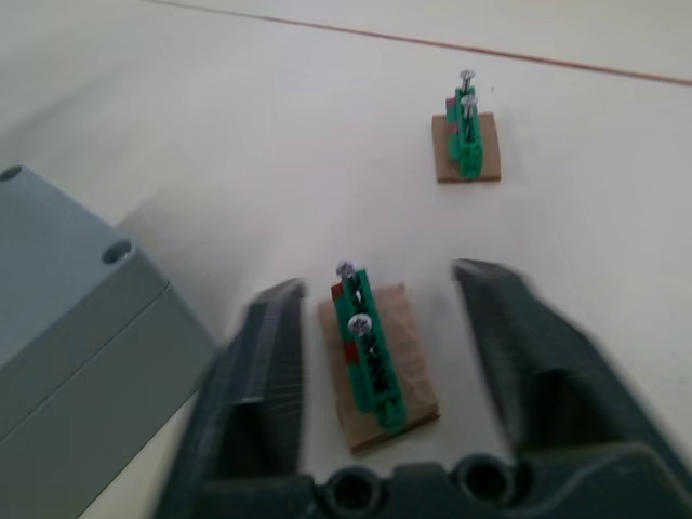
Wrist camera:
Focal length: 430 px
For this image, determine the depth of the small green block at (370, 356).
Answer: Roughly 11.3 cm
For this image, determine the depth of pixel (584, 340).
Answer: Roughly 6.8 cm
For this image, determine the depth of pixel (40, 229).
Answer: Roughly 10.5 cm
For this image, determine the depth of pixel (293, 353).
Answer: Roughly 8.3 cm
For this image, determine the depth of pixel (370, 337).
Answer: Roughly 11.5 cm
